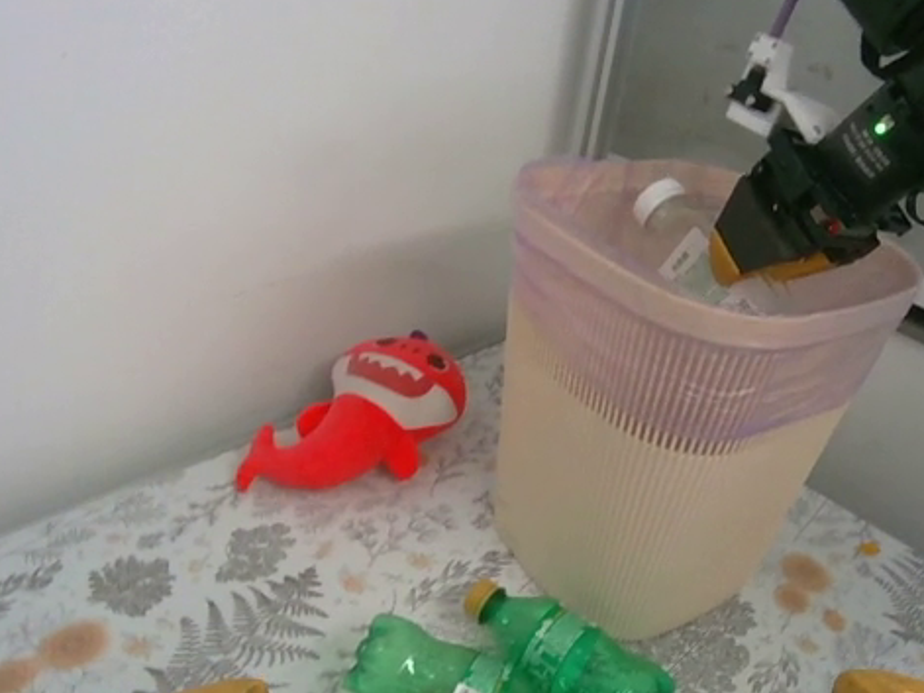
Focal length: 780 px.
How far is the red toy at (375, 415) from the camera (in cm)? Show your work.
Real size ~ 18.7 cm
Edge pixels: (298, 488), (446, 351)
Size in pixels = sqrt((446 - 298)**2 + (488 - 351)**2) = 202 px
Depth = focal length * real size / size in pixels = 780 * 18.7 / 202 = 72.2 cm
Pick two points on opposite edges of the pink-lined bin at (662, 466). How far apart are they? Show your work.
Real size ~ 24.8 cm
Edge pixels: (511, 296), (809, 471)
Size in pixels = sqrt((809 - 511)**2 + (471 - 296)**2) = 346 px
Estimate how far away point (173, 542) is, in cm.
61.6
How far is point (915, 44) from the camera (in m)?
0.387
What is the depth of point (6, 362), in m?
0.583
